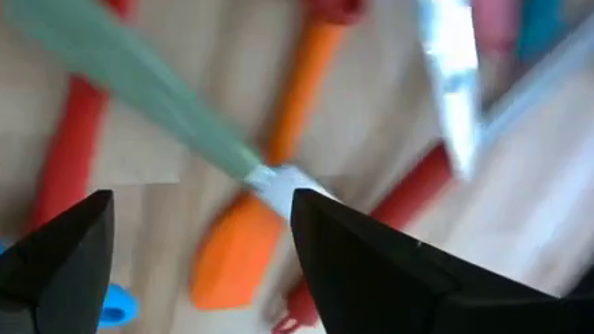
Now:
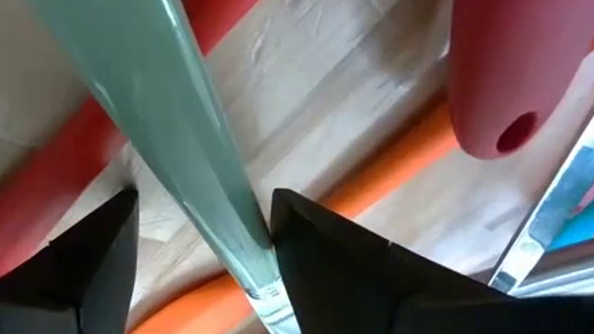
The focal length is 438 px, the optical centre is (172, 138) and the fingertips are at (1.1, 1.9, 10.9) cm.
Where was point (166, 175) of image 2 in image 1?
[160, 118]
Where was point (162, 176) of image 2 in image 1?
[158, 119]
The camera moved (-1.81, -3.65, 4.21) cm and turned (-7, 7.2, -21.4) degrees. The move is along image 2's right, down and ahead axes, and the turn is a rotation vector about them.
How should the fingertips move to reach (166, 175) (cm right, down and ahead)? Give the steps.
Match in image 1: (160, 118)
Lens distortion: small
With the camera's turn undone = (160, 118) rotated by (7, -7.2, 21.4) degrees = (124, 51)
Shift in y = 51 - 175 = -124 px
Pixels from centre = 51 - 138 = -87 px
Depth = (focal length × move down - pixels from centre × move ahead) / shift = (438 × (-3.65) - (-87) × 4.21) / (-124) = (-1598.7 - (-366.27)) / (-124) = -1232.43 / (-124) = 9.9 cm
Right of the camera = (x - centre x) × depth / focal length = (166 - 172) × 9.9 / 438 = -0.1 cm
Down from the camera = (y - centre y) × depth / focal length = (175 - 138) × 9.9 / 438 = 0.8 cm
Offset = (right, down, depth) - fingertips = (-0.1, 0.8, 9.9) - (1.1, 1.9, 10.9) = (-1.2, -1.1, -1.0) cm
Between the fingers? maybe
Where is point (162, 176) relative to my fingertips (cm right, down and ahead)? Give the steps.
Match in image 1: (158, 119)
Lens distortion: small
With the camera's turn undone = (158, 119) rotated by (7, -7.2, 21.4) degrees = (121, 51)
Shift in y = 51 - 176 = -125 px
Pixels from centre = 51 - 138 = -87 px
Depth = (focal length × move down - pixels from centre × move ahead) / shift = (438 × (-3.65) - (-87) × 4.21) / (-125) = (-1598.7 - (-366.27)) / (-125) = -1232.43 / (-125) = 9.9 cm
Right of the camera = (x - centre x) × depth / focal length = (162 - 172) × 9.9 / 438 = -0.2 cm
Down from the camera = (y - centre y) × depth / focal length = (176 - 138) × 9.9 / 438 = 0.9 cm
Offset = (right, down, depth) - fingertips = (-0.2, 0.9, 9.9) - (1.1, 1.9, 10.9) = (-1.3, -1.0, -1.0) cm
Between the fingers? maybe
